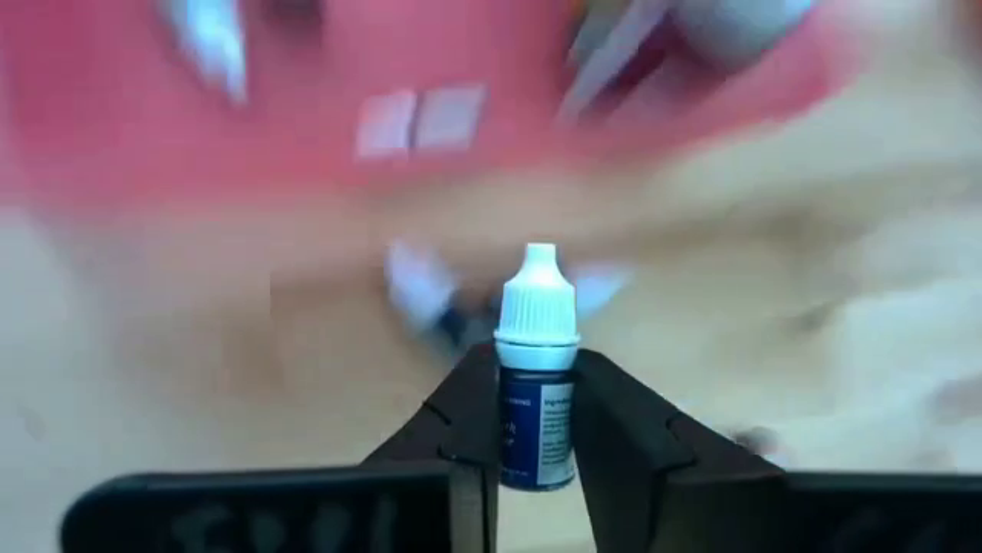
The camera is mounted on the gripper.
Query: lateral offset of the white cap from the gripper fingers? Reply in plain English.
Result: I need to move sideways to line up with the white cap, and the move is 0.1 inches left.
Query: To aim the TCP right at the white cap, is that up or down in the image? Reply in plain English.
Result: To point straight at the white cap, the robot's hand shifts in its camera picture up.
